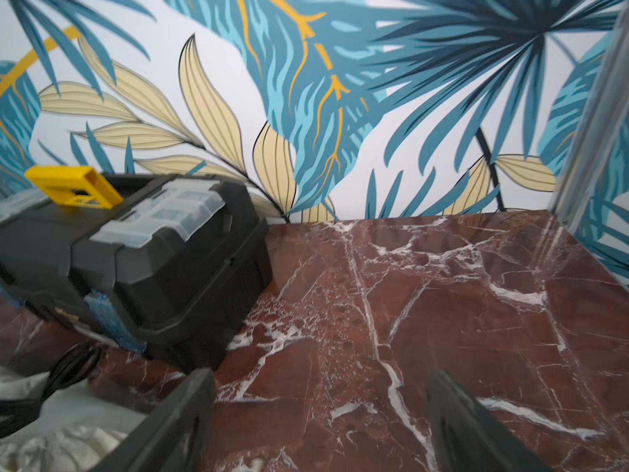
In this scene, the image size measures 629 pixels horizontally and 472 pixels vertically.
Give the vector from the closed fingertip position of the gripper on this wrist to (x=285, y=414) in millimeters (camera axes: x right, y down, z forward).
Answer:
(-34, 135, 202)

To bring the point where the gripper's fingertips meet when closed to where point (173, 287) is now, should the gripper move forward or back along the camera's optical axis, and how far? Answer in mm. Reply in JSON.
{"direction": "forward", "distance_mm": 172}

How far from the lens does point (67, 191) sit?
0.38 meters

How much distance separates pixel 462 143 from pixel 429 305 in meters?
0.28

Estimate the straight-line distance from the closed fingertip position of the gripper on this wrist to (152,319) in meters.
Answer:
0.24

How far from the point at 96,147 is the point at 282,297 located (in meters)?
0.50

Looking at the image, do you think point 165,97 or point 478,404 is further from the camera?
point 165,97

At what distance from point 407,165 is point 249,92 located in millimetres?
315

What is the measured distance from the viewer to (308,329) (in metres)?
0.38

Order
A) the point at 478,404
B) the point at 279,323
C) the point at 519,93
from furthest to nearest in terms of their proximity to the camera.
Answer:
1. the point at 519,93
2. the point at 279,323
3. the point at 478,404

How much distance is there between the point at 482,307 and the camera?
358mm

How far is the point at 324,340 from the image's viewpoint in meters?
0.36

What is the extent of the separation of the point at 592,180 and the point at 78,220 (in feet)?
2.55

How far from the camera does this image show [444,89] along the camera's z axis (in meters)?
0.43

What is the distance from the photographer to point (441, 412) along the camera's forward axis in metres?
0.09

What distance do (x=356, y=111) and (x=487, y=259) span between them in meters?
0.32

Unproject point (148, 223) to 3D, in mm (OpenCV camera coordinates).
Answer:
(-179, -13, 289)

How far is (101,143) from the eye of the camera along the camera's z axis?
54.9 cm

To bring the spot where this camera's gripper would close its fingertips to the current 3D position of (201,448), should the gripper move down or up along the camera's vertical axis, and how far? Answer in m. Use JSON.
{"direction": "down", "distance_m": 0.018}

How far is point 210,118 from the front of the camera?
1.636 ft

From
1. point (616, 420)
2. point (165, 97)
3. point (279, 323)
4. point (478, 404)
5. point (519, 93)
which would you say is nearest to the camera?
point (478, 404)

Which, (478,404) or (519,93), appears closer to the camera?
(478,404)

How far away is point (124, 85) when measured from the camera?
483 millimetres

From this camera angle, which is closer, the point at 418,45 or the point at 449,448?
the point at 449,448

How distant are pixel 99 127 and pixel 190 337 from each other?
488mm

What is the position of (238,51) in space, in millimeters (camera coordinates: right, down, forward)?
(-125, -284, 434)

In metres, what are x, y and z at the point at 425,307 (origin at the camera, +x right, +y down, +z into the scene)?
(0.156, 0.094, 0.372)
